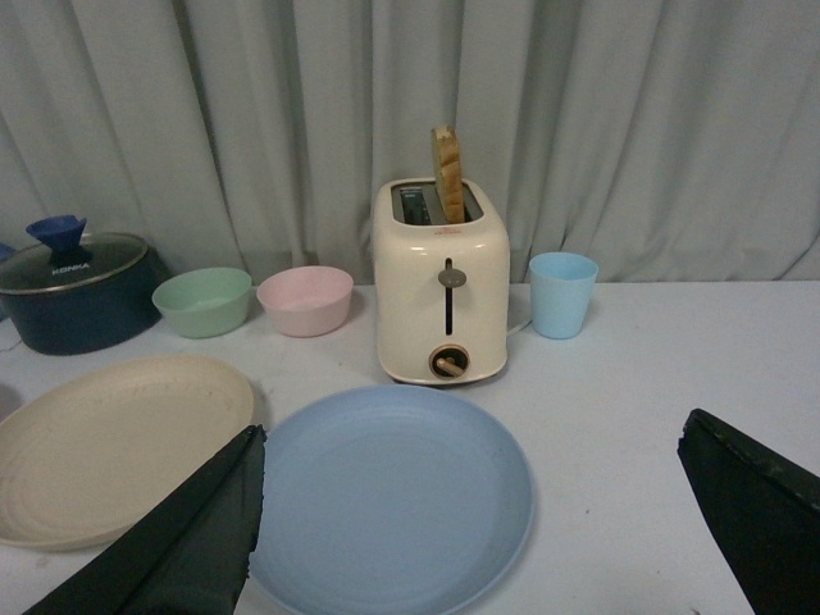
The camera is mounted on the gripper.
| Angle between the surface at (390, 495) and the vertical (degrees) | 89° |
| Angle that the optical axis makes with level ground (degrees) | 30° |
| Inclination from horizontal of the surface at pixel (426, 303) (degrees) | 89° |
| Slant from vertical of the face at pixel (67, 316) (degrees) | 5° |
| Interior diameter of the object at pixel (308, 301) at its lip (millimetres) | 100 mm |
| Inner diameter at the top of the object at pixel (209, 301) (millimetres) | 100 mm |
